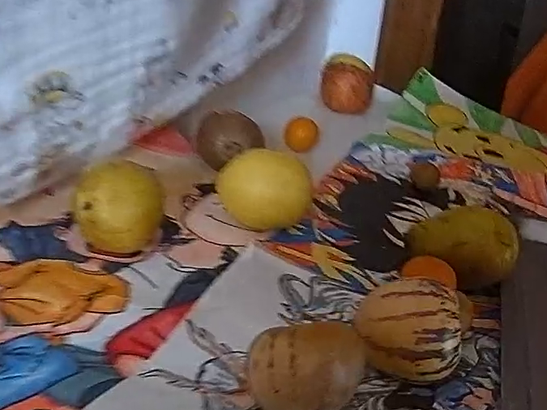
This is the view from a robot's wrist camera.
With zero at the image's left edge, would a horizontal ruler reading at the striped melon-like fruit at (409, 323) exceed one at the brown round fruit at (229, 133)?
yes

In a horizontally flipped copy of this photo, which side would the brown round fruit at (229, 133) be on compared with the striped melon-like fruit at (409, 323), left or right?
right

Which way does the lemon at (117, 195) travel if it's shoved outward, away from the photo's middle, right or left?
left

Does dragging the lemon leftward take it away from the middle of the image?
yes

